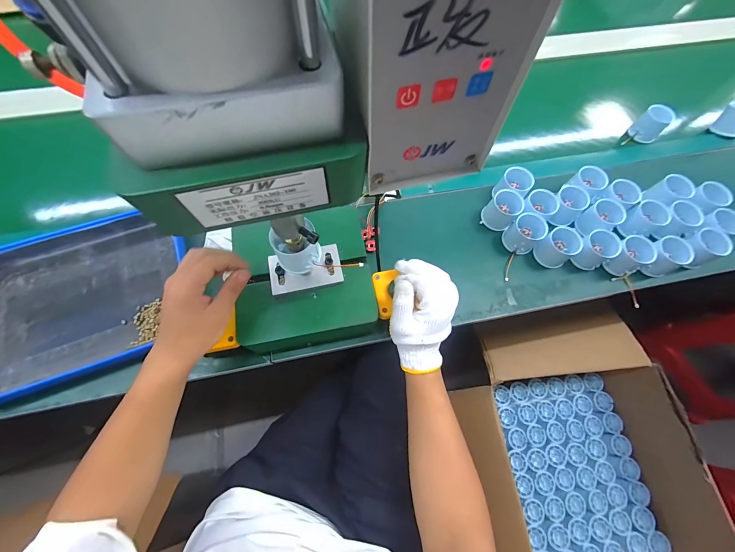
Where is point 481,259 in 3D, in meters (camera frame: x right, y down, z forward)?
(0.206, -0.030, 0.560)

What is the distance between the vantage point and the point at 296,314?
1.401 feet

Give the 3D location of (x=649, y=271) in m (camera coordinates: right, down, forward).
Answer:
(0.488, -0.008, 0.536)

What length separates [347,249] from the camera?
46.7cm

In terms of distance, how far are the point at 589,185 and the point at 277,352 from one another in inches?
24.30

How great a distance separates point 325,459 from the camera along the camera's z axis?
0.532 m

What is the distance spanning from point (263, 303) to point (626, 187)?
25.30 inches

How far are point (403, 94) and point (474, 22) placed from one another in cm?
3.9

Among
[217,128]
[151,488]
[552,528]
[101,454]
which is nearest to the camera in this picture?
[217,128]

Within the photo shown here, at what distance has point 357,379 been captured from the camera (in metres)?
0.558

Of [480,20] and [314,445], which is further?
[314,445]

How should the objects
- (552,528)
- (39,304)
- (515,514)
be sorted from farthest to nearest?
(552,528), (515,514), (39,304)

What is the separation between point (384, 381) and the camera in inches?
20.88

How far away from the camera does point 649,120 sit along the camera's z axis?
658 millimetres

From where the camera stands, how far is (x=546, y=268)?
0.535 metres

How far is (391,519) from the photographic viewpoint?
0.454 meters

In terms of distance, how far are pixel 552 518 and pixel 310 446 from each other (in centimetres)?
71.9

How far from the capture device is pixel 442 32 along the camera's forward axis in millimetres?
130

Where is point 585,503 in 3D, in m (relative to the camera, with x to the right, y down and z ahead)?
(0.583, 0.608, 0.826)

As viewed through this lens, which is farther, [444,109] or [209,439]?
[209,439]

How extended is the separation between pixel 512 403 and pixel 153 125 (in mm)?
1029

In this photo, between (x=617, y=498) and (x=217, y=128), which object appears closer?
(x=217, y=128)

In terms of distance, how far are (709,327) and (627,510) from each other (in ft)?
2.414
